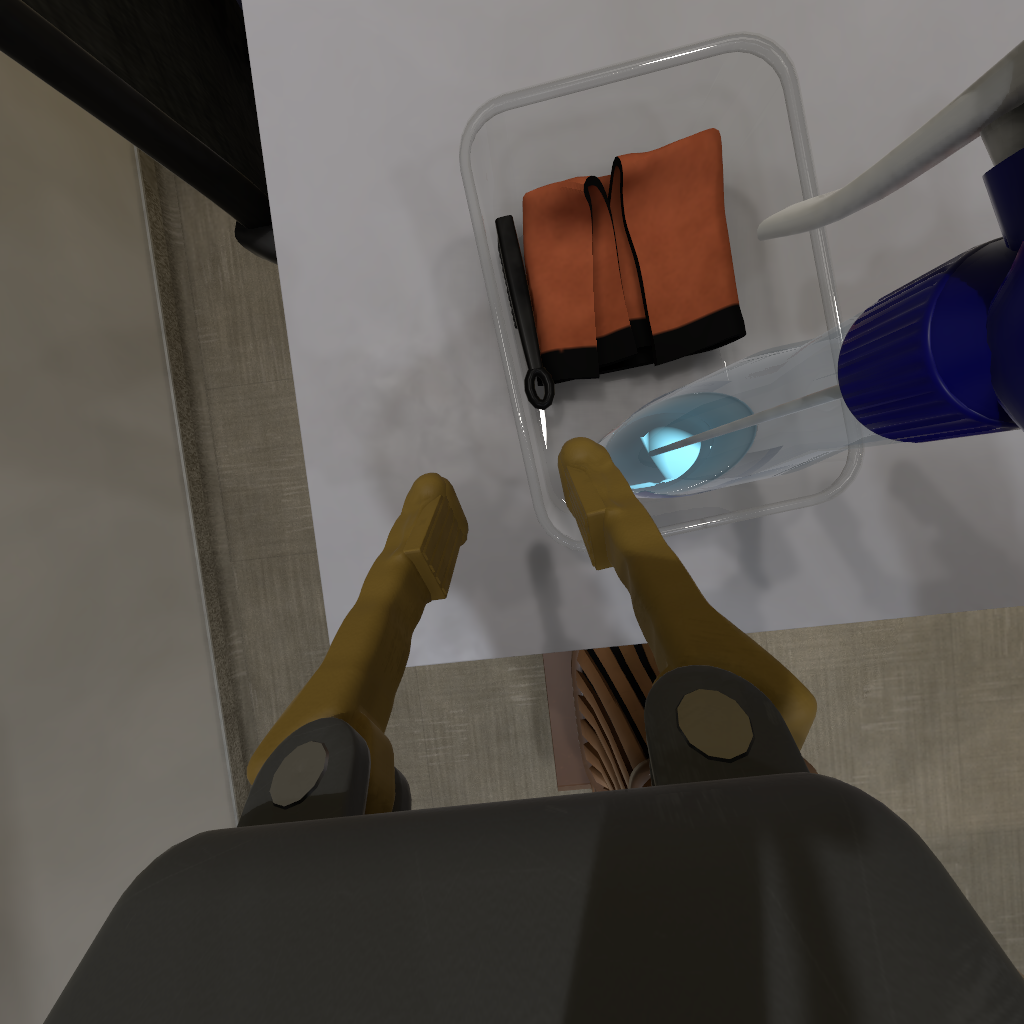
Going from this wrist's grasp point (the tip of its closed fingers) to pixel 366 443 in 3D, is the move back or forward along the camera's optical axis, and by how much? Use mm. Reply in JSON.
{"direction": "forward", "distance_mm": 147}

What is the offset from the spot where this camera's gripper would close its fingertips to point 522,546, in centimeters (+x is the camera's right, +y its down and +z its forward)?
(0.9, 3.4, 14.7)

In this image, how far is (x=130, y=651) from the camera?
806mm

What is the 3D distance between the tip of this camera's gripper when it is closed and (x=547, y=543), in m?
0.15

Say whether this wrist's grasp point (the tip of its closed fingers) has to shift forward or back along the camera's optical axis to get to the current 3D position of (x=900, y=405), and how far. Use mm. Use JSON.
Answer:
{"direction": "back", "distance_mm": 63}

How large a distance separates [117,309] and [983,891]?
276.2 cm

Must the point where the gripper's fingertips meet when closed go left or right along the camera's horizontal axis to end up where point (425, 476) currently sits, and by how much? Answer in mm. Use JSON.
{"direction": "left", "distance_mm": 30}

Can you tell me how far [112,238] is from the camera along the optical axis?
867 mm

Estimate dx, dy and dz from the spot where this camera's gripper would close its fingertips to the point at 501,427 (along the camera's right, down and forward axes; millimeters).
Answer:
(-7, -57, 143)

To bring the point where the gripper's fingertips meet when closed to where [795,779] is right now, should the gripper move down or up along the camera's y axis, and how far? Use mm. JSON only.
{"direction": "down", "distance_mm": 34}

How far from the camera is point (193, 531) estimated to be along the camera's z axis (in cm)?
98.5

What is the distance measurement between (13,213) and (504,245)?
3.656 feet

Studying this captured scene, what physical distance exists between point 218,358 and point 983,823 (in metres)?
2.54

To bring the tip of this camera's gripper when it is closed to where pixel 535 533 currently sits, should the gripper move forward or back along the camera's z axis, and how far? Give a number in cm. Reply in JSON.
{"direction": "forward", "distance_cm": 14.6}

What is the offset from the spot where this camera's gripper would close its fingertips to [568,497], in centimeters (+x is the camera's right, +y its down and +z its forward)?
(2.1, 0.2, -0.7)

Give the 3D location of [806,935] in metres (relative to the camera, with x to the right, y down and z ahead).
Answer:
(0.022, 0.032, 0.027)

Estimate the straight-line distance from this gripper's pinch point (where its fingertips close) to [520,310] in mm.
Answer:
168

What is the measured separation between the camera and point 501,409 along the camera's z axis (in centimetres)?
27.8

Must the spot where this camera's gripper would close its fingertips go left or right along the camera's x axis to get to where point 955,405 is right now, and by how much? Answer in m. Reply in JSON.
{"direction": "right", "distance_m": 0.080}

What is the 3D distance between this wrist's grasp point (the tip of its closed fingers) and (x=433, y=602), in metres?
0.18
